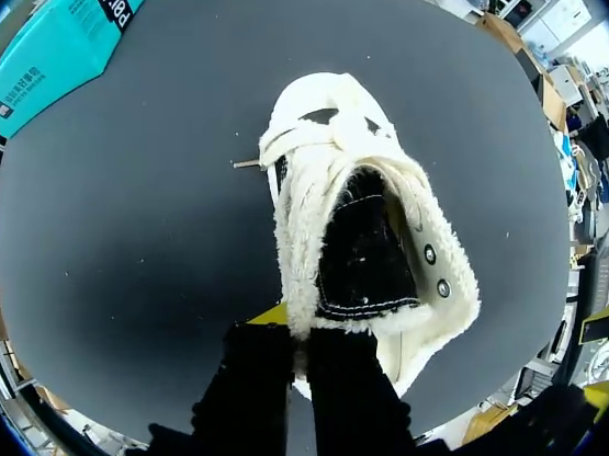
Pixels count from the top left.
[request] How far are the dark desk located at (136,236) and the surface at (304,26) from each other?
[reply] ~27.8 centimeters
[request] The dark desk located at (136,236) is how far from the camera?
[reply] ~15.8 centimeters
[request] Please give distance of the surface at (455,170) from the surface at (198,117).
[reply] ~25.1 centimeters
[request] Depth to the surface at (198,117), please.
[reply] ~17.1 centimeters
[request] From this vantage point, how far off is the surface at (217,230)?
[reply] ~16.7 centimeters
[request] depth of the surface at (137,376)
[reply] ~14.7 centimeters
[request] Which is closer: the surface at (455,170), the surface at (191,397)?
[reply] the surface at (191,397)
